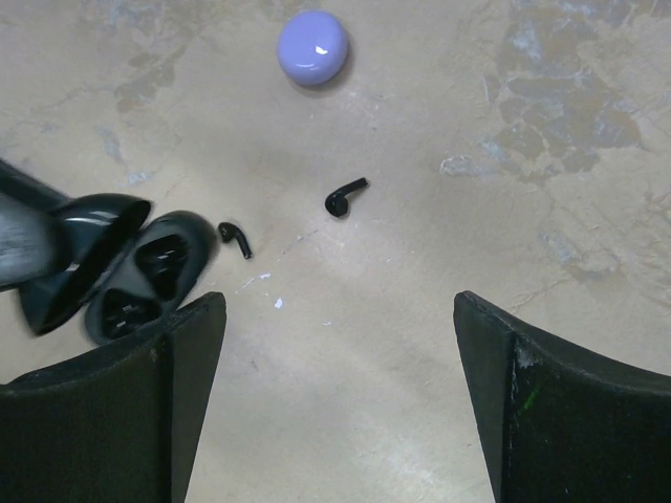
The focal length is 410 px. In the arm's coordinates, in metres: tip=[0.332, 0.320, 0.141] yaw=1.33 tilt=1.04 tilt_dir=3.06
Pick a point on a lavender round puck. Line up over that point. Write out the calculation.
Lavender round puck: at (312, 44)
Where the gripper would land: (388, 304)
Gap right in the image ≈ -0.043 m
Gap up in the image ≈ 0.171 m
Image right, in the arm's axes = (cos(yaw), sin(yaw)) = (cos(1.33), sin(1.33)) = (0.238, 0.971)
Image up, in the arm's axes = (-sin(yaw), cos(yaw)) = (-0.971, 0.238)
Move = gap right * image right + gap up * image up = -0.043 * (0.238, 0.971) + 0.171 * (-0.971, 0.238) = (-0.176, -0.001) m
New position = tip + move = (0.332, 0.320) + (-0.176, -0.001) = (0.156, 0.319) m
Distance to move = sqrt((-0.176)^2 + (-0.001)^2) = 0.176 m
Lined up already (within 0.02 m)? 0.176 >= 0.02, so no
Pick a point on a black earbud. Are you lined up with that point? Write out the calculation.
Black earbud: at (337, 203)
Where the gripper would land: (388, 304)
Gap right in the image ≈ -0.031 m
Gap up in the image ≈ 0.066 m
Image right, in the arm's axes = (cos(yaw), sin(yaw)) = (cos(1.33), sin(1.33)) = (0.238, 0.971)
Image up, in the arm's axes = (-sin(yaw), cos(yaw)) = (-0.971, 0.238)
Move = gap right * image right + gap up * image up = -0.031 * (0.238, 0.971) + 0.066 * (-0.971, 0.238) = (-0.071, -0.014) m
New position = tip + move = (0.332, 0.320) + (-0.071, -0.014) = (0.261, 0.306) m
Distance to move = sqrt((-0.071)^2 + (-0.014)^2) = 0.072 m
Lined up (within 0.02 m)? 0.072 >= 0.02, so no
